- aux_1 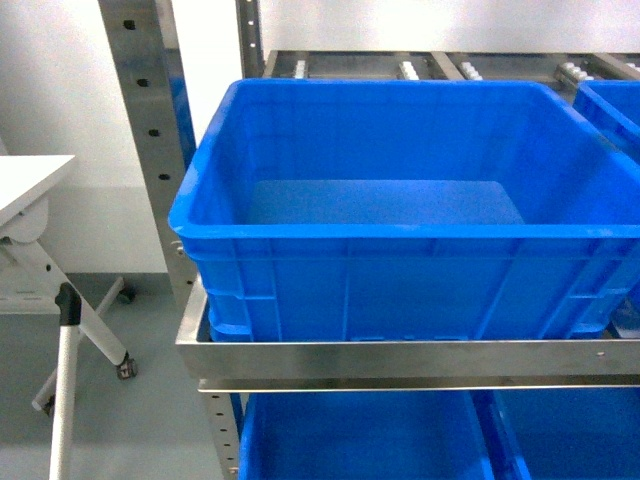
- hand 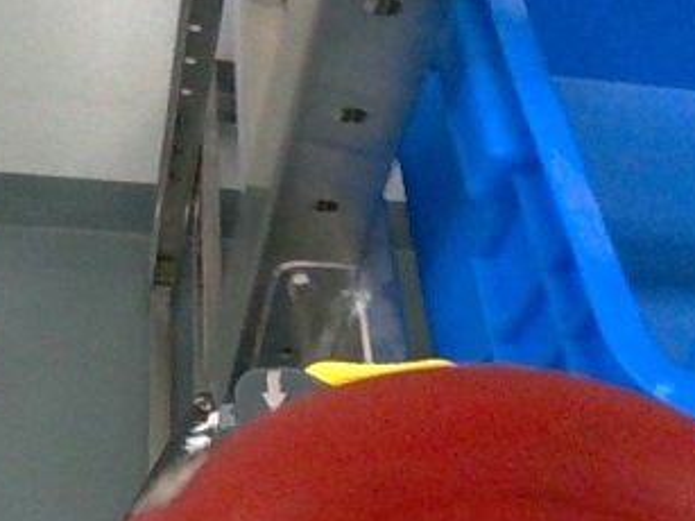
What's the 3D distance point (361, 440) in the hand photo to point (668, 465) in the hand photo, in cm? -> Approximately 2.5 cm
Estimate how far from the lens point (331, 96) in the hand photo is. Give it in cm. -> Approximately 35.6 cm
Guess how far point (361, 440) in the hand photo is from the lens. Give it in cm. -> Approximately 7.9 cm
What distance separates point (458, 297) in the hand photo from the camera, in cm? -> Approximately 39.7 cm
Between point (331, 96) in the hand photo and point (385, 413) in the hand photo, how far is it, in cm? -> Approximately 28.5 cm
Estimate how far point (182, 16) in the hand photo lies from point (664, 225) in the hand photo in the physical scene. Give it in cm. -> Approximately 62.8 cm
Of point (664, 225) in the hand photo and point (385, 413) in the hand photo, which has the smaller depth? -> Point (385, 413) in the hand photo
